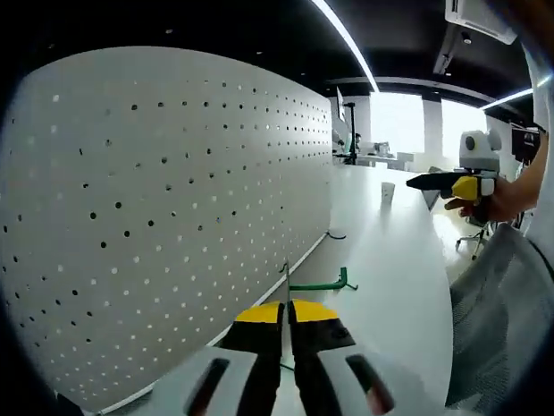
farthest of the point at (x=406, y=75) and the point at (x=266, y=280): point at (x=406, y=75)
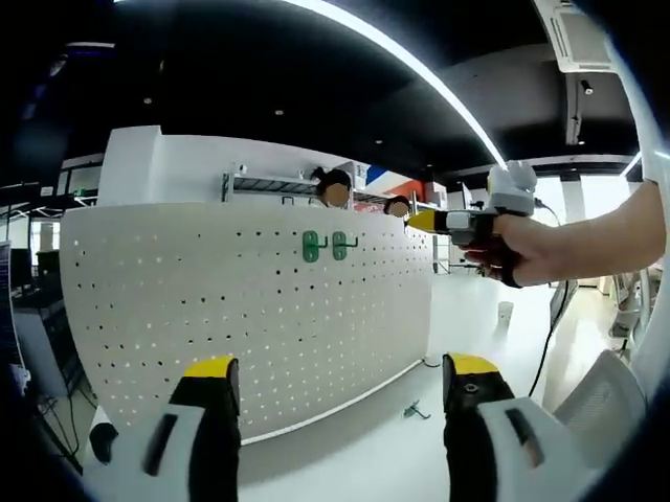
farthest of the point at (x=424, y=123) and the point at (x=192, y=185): point at (x=424, y=123)
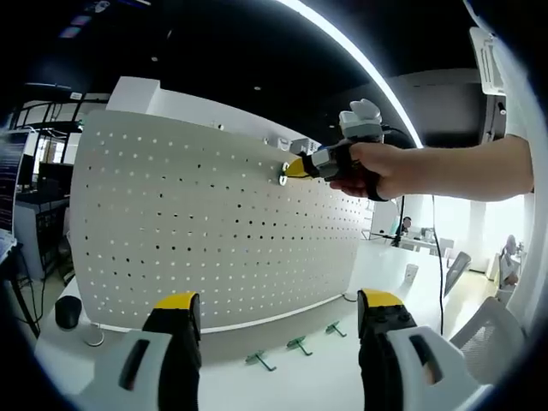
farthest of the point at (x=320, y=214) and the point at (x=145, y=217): point at (x=320, y=214)
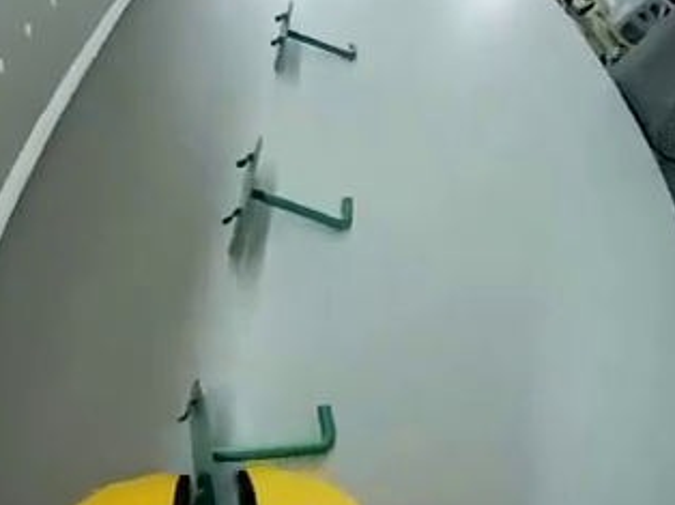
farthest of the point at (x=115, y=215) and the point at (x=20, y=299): point at (x=115, y=215)
